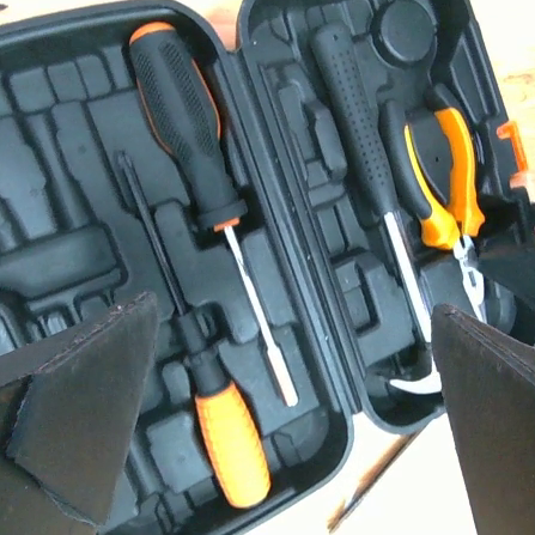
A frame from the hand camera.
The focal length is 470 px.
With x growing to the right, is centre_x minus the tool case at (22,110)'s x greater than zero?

yes

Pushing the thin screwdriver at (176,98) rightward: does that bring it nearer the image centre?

yes

